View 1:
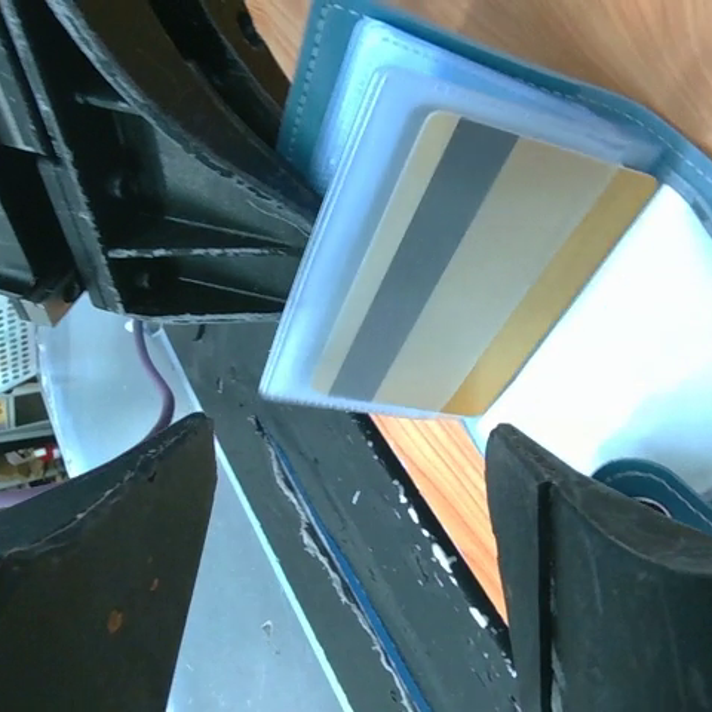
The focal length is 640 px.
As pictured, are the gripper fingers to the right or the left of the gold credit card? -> left
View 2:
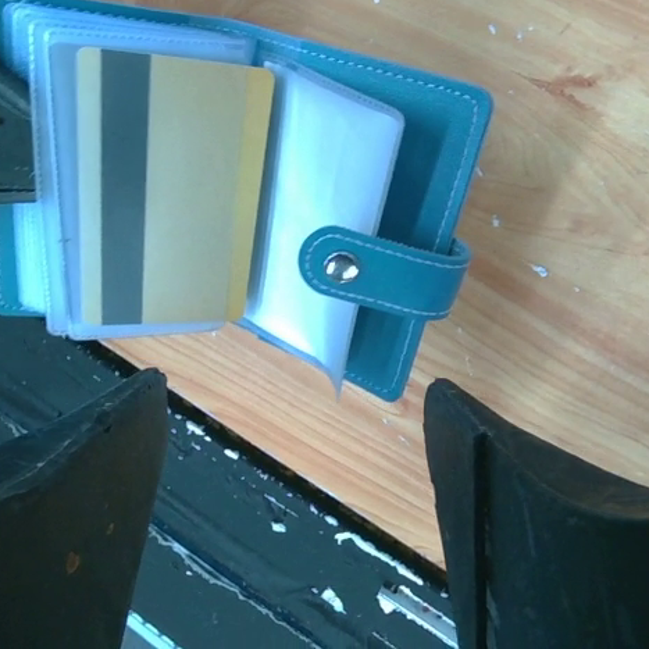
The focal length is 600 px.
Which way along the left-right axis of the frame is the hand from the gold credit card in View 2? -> right
